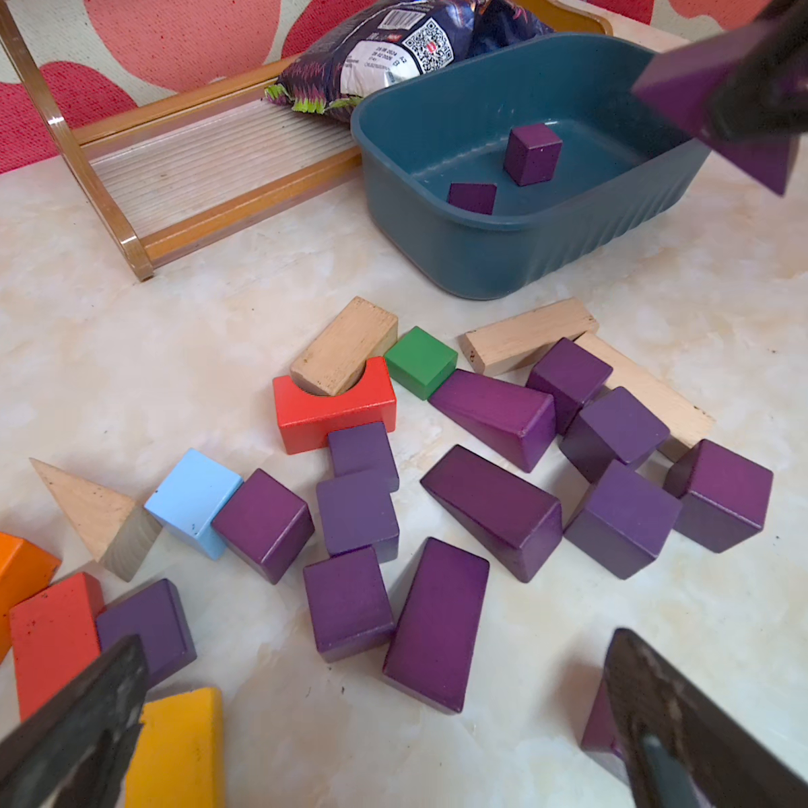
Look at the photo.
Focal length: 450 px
open gripper how much for the green cube (cm)? Just the number. Answer: 3.3
How far away does the green cube sit from the point where this was shot (cm)? Just the number. Answer: 24.7
How far are the light blue block at pixel (200, 483) and the yellow block at pixel (178, 769) from each other (cm)? Just the number. Answer: 9.3
Please tell me the depth of the red block at pixel (52, 621) as seen from the camera. In cm, please. Just the number. Answer: 17.8
